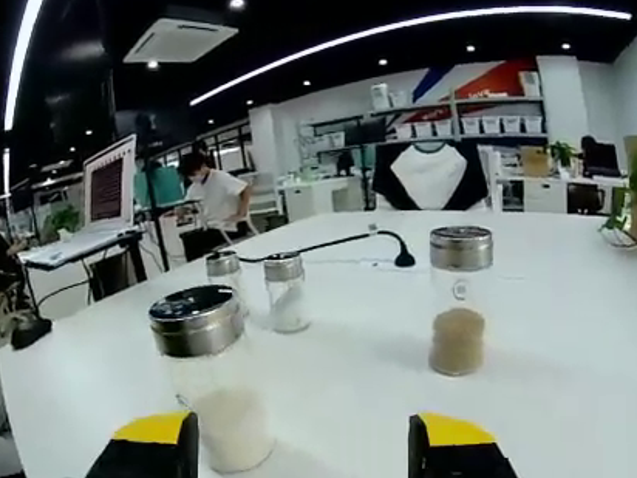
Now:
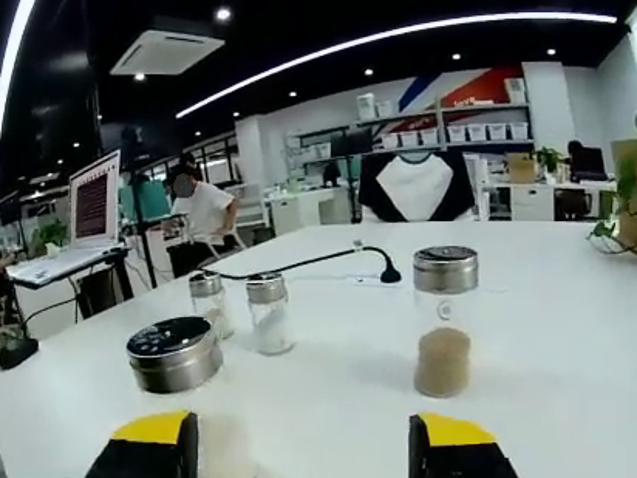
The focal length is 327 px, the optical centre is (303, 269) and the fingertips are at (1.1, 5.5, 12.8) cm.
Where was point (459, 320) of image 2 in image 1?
[474, 300]
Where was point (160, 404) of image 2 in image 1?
[177, 371]
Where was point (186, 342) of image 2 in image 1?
[207, 309]
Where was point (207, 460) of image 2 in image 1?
[223, 432]
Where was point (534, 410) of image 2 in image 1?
[545, 393]
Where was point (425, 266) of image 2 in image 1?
[442, 243]
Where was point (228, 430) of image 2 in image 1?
[244, 405]
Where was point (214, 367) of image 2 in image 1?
[235, 333]
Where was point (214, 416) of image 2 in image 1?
[231, 389]
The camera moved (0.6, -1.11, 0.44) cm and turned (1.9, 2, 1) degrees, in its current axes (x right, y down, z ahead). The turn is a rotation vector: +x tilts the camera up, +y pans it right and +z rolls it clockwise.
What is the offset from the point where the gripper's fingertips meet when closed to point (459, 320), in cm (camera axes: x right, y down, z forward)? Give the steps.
Same point in image 1: (474, 300)
Lens distortion: too large to triangulate
Depth ≈ 23.2 cm
Right of the camera ≈ 12.2 cm
Down from the camera ≈ 4.0 cm
Offset = (right, down, depth) − fingertips = (12.2, 4.0, 23.2) − (1.1, 5.5, 12.8) = (11.1, -1.5, 10.4) cm
Between the fingers? no
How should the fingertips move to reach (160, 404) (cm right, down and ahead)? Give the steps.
Same point in image 1: (177, 371)
Lens distortion: too large to triangulate
Depth ≈ 15.3 cm
Right of the camera ≈ -7.7 cm
Down from the camera ≈ 7.3 cm
Offset = (right, down, depth) − fingertips = (-7.7, 7.3, 15.3) − (1.1, 5.5, 12.8) = (-8.8, 1.8, 2.5) cm
Between the fingers? no
